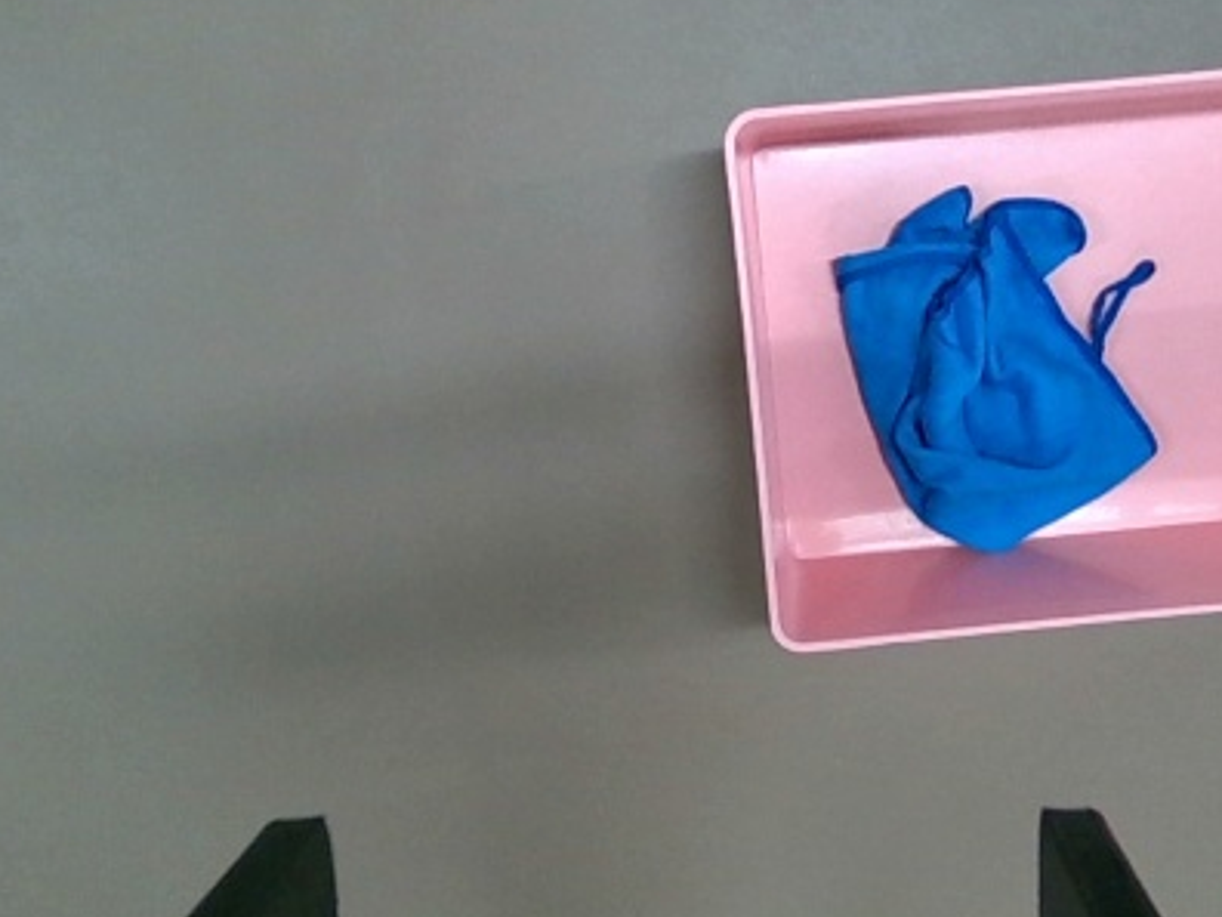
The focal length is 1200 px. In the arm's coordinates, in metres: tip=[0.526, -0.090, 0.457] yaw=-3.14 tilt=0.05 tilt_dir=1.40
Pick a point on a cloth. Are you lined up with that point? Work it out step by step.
Cloth: pixel (1001, 418)
Spot straight below the gripper: (744, 366)
Gap right in the picture ~ 0.126 m
Gap up in the picture ~ -0.023 m
Picture right, in the arm's axes = (cos(yaw), sin(yaw)) = (cos(-3.14), sin(-3.14)) = (-1.000, -0.002)
Picture up, in the arm's axes = (-sin(yaw), cos(yaw)) = (0.002, -1.000)
Move = gap right * picture right + gap up * picture up = 0.126 * (-1.000, -0.002) + (-0.023) * (0.002, -1.000) = (-0.126, 0.023) m
Goal = tip + move = (0.526, -0.090) + (-0.126, 0.023) = (0.400, -0.067) m
Distance to move = sqrt((-0.126)**2 + 0.023**2) = 0.128 m
Lined up (within 0.02 m)? 0.128 >= 0.02, so no
